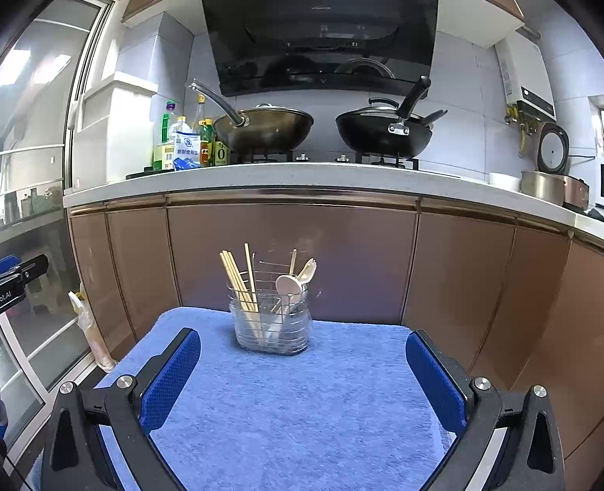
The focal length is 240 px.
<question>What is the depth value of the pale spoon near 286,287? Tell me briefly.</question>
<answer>Close to 0.391 m.</answer>
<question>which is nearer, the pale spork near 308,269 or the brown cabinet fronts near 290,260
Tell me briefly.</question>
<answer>The pale spork is the nearer one.</answer>
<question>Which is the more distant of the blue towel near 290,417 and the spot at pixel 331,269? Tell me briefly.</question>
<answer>The spot at pixel 331,269 is the farther one.</answer>
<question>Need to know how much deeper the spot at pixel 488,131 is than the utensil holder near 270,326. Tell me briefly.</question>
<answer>Just about 0.404 m.</answer>
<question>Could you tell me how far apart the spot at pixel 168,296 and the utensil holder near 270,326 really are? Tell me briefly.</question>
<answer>Estimated: 0.358 m.</answer>
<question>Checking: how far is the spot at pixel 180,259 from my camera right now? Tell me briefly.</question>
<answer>It's 0.542 m away.</answer>
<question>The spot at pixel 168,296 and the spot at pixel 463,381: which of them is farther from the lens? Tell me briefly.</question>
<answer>The spot at pixel 168,296 is deeper.</answer>
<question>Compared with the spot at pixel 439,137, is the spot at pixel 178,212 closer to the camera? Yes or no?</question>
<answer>yes</answer>
